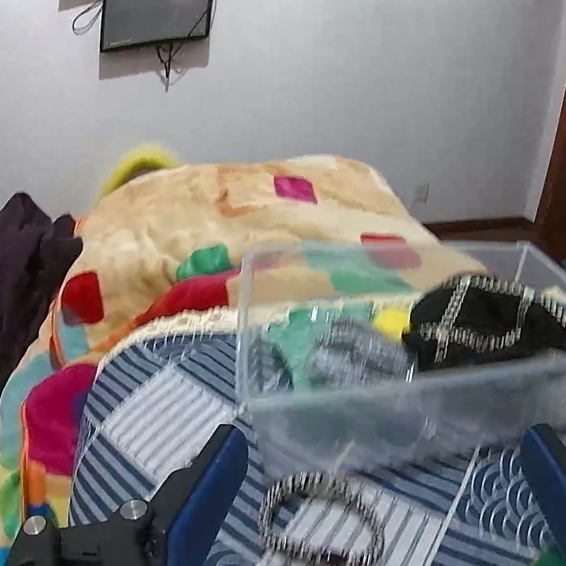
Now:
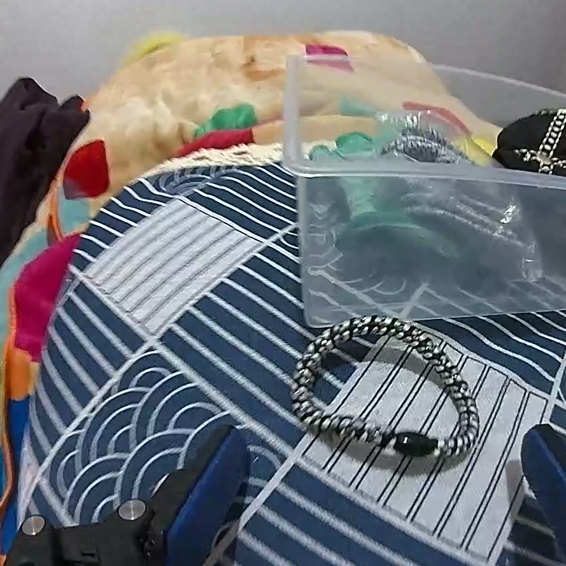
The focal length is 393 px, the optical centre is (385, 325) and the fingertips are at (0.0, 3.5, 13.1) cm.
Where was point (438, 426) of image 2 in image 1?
[356, 545]
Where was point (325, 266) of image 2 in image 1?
[277, 431]
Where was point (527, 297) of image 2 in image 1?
[434, 443]
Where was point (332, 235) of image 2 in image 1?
[280, 410]
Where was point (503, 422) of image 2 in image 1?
[405, 541]
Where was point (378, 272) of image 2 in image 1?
[317, 435]
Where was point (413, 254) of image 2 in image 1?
[340, 423]
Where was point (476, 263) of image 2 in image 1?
[390, 424]
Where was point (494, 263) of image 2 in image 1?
[403, 423]
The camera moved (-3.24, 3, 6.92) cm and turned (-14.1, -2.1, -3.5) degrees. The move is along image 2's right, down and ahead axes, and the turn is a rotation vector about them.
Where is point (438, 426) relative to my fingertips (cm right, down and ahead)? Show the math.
Same point in image 1: (356, 545)
Lens distortion: too large to triangulate
Depth ~ 13.6 cm
Right of the camera = (x - centre x) * depth / focal length = (438 - 385) * 13.6 / 393 = 1.8 cm
Down from the camera = (y - centre y) * depth / focal length = (426 - 325) * 13.6 / 393 = 3.5 cm
Offset = (right, down, depth) - fingertips = (1.8, 3.5, 13.6) - (0.0, 3.5, 13.1) = (1.8, 0.0, 0.5) cm
Is that point where the fingertips would close? yes
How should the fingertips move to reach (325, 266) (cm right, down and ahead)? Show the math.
Same point in image 1: (277, 431)
Lens distortion: too large to triangulate
Depth ~ 13.0 cm
Right of the camera = (x - centre x) * depth / focal length = (325 - 385) * 13.0 / 393 = -2.0 cm
Down from the camera = (y - centre y) * depth / focal length = (266 - 325) * 13.0 / 393 = -2.0 cm
Offset = (right, down, depth) - fingertips = (-2.0, -2.0, 13.0) - (0.0, 3.5, 13.1) = (-2.0, -5.5, -0.1) cm
Is that point where the fingertips would close? no
